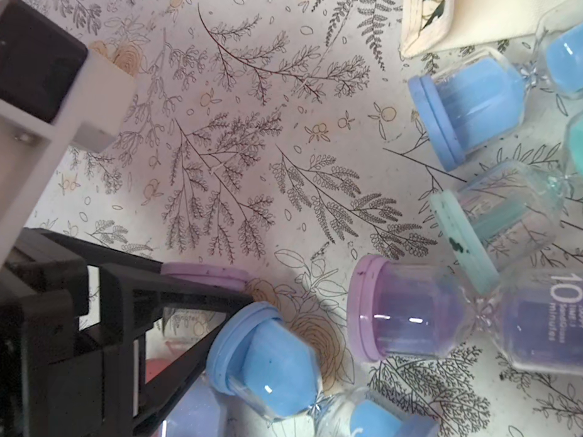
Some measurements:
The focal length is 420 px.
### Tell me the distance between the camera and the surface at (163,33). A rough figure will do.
about 14 inches

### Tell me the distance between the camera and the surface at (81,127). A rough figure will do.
about 6 inches

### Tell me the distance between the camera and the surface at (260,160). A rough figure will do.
about 11 inches

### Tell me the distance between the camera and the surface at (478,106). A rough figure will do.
about 7 inches

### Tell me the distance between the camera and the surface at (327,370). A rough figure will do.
about 8 inches

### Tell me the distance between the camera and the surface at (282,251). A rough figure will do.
about 10 inches

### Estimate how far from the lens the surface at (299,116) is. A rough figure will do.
about 10 inches

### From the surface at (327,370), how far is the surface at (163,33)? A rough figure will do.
about 11 inches

